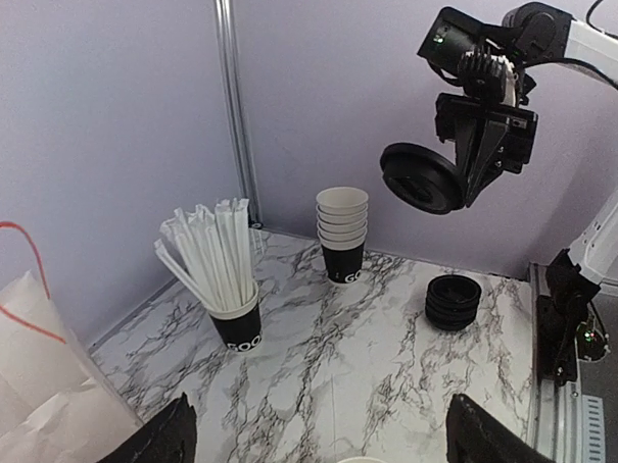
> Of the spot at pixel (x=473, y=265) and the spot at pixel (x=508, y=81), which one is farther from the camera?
spot at pixel (x=473, y=265)
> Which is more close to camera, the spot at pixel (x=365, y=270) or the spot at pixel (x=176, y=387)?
spot at pixel (x=176, y=387)
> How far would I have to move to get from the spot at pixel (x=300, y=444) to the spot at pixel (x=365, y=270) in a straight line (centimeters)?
38.6
